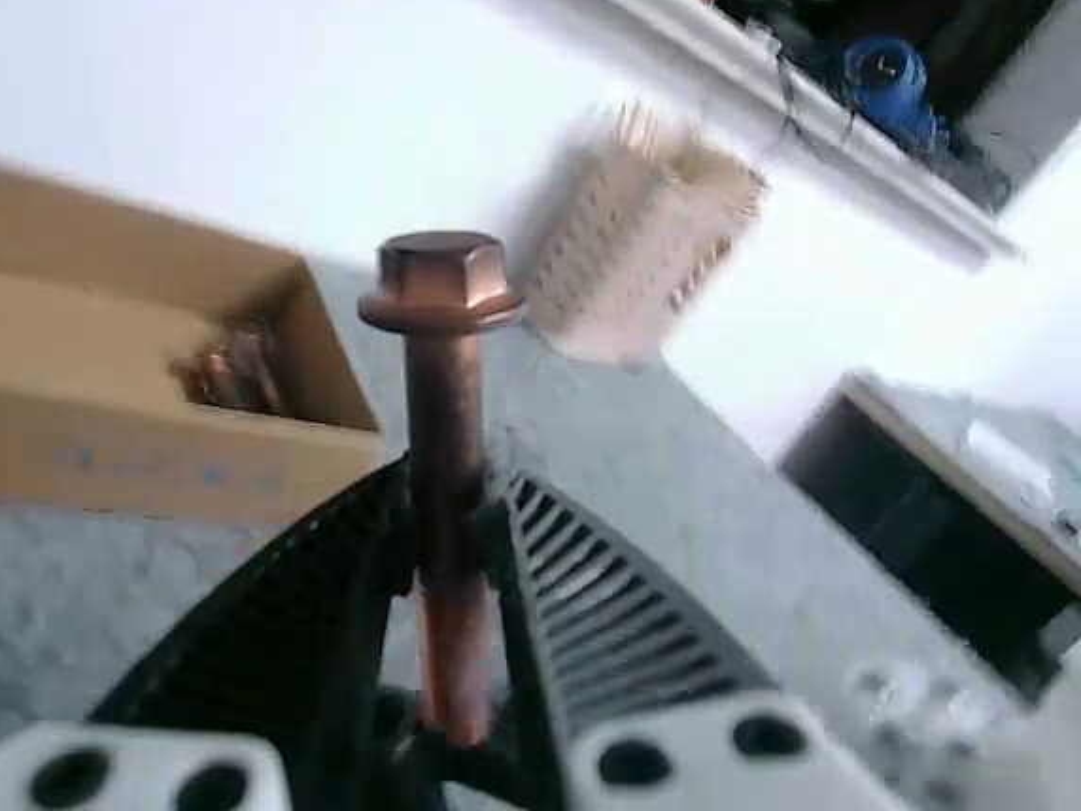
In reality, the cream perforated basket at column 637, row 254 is 0.12 m wide.
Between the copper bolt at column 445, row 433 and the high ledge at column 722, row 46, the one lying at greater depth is the high ledge.
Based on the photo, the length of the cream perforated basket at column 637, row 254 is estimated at 0.18 m.
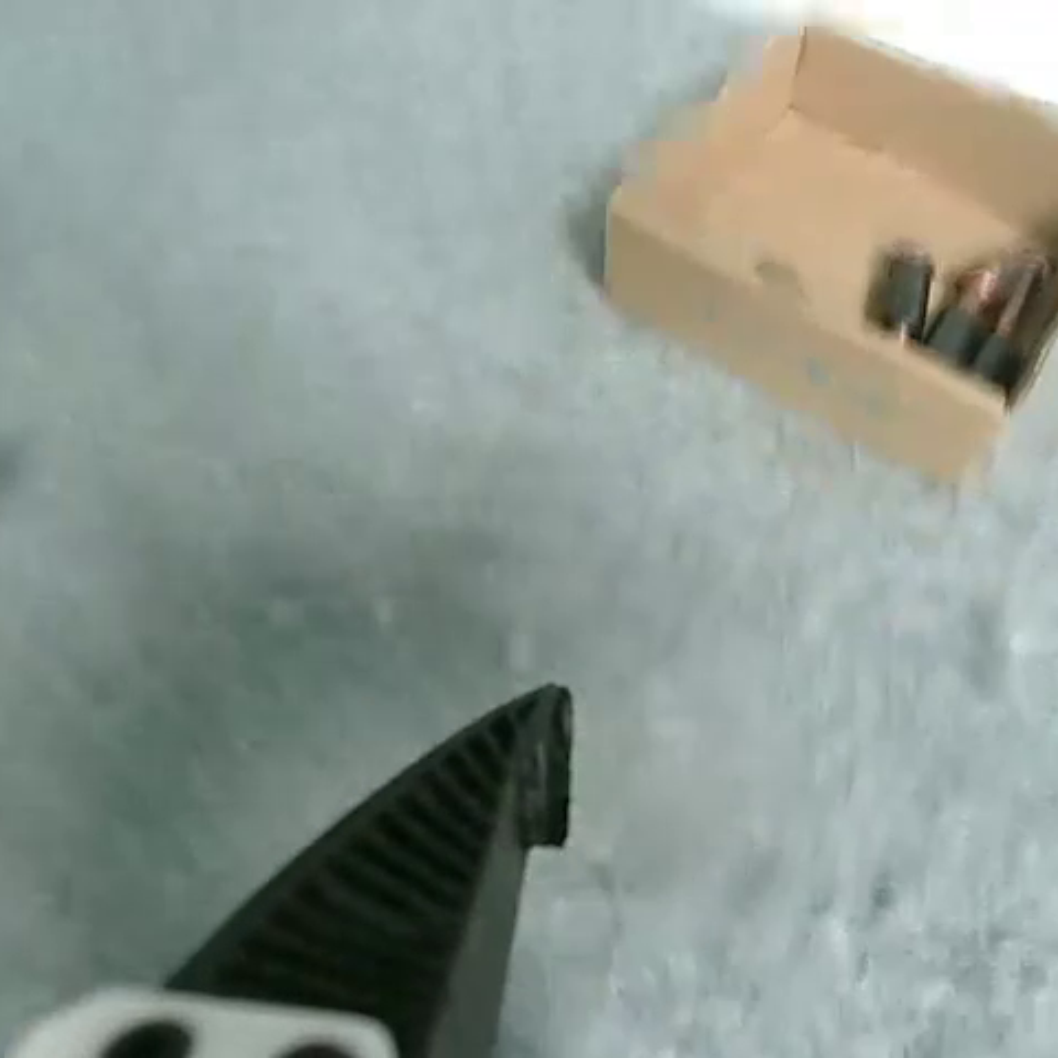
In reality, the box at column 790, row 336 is 0.16 m wide.
